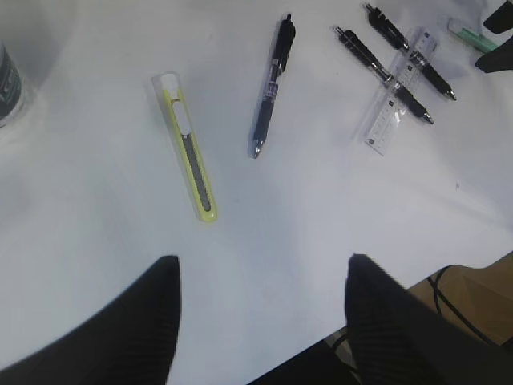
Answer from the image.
(1) Shift needed to aim at the pen at pixel (287, 31), excluding any forward motion?
A: 2.4 centimeters to the right, 6.8 centimeters up B: 2.4 centimeters to the left, 6.8 centimeters up C: 2.4 centimeters to the left, 6.8 centimeters down D: 2.4 centimeters to the right, 6.8 centimeters down
Solution: A: 2.4 centimeters to the right, 6.8 centimeters up
(2) In the hand cam, gripper up or down to aim squarely at the bottle?
A: down B: up
Solution: B: up
(3) What is the remaining forward travel for the fingers to reach the pen at pixel (287, 31)?
A: 47.2 centimeters B: 30.2 centimeters
Solution: B: 30.2 centimeters
(4) Which way to the bottle from the tool tip, left or right?
A: left B: right
Solution: A: left
